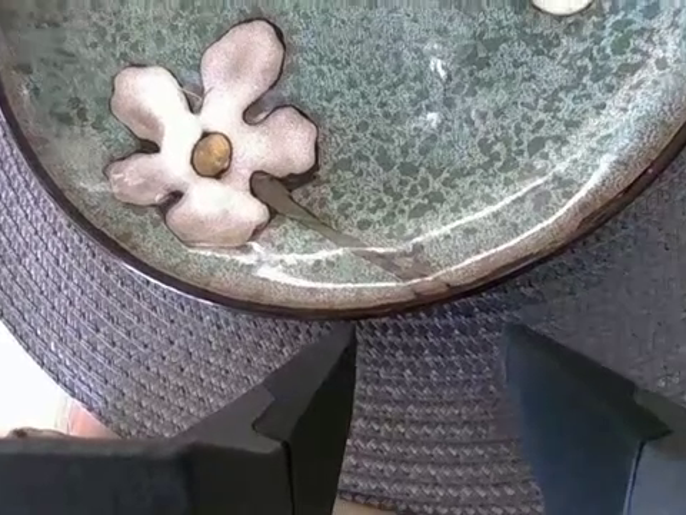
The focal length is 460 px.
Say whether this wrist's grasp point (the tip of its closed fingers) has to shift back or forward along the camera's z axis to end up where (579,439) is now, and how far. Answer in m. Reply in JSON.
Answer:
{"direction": "back", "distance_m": 0.039}

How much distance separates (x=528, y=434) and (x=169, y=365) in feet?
0.361

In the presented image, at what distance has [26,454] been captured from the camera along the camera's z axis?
0.037m

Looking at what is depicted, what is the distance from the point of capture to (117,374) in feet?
0.505

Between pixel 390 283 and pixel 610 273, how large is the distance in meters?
0.061

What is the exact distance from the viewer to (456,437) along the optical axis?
0.128 m

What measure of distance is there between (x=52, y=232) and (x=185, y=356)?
64 mm

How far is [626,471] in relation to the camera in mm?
57

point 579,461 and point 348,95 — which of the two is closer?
point 579,461

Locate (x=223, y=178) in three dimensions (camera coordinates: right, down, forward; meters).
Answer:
(-0.035, -0.023, 0.141)

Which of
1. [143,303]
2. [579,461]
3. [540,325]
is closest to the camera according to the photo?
[579,461]

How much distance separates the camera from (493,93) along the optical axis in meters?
0.129

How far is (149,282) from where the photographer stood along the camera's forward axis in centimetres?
15.3

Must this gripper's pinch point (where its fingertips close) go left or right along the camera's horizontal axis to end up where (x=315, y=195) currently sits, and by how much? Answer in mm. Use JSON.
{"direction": "left", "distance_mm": 28}

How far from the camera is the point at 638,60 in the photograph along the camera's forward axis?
0.120m

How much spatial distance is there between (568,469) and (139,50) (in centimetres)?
16.0

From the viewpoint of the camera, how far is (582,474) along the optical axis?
0.224 feet

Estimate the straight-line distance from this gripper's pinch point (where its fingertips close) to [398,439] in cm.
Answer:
4.1

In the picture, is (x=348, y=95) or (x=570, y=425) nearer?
(x=570, y=425)

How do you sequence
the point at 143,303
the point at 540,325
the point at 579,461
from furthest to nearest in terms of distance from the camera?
the point at 143,303 → the point at 540,325 → the point at 579,461

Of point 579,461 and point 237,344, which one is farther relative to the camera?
point 237,344

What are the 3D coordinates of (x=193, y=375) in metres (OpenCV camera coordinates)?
(-0.046, 0.037, 0.148)

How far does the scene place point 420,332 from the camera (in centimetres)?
13.2

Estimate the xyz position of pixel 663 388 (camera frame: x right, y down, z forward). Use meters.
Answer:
(0.087, 0.035, 0.116)

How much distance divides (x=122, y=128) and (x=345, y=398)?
4.41 inches

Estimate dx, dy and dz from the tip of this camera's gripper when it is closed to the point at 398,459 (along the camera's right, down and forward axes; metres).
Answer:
(-0.005, 0.038, 0.024)

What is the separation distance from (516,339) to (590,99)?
7.6cm
